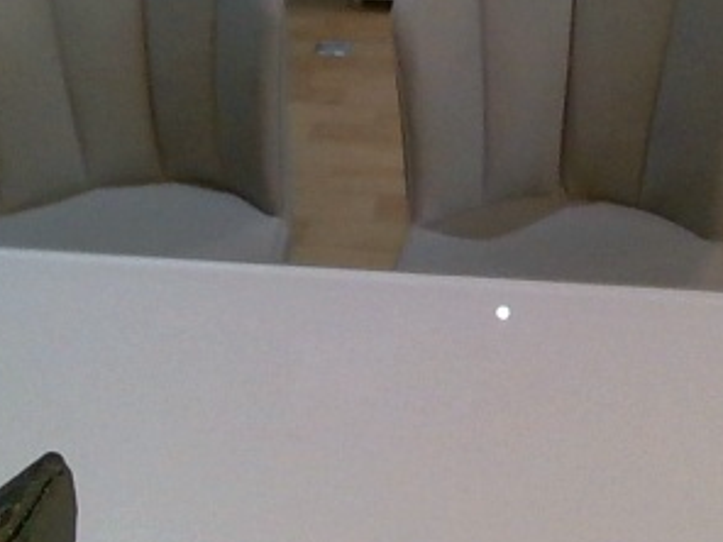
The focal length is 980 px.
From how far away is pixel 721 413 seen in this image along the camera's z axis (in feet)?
2.069

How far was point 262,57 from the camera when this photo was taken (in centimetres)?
117.4

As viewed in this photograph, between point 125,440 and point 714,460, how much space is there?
373 millimetres

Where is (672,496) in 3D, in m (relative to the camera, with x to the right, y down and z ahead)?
(0.186, 0.135, 0.573)

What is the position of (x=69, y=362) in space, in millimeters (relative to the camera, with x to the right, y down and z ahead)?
(-207, 65, 699)

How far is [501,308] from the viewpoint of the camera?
0.742 metres

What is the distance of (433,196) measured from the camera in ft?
4.111

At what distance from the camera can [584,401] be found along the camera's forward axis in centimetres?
64.8

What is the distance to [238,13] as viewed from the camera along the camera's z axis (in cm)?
116.3

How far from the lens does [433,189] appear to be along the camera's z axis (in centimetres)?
124.5

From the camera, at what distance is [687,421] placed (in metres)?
0.628

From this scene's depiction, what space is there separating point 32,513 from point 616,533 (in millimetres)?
509

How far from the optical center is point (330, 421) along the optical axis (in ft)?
2.103

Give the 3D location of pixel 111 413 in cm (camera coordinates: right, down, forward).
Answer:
(-16.6, 9.5, 65.2)
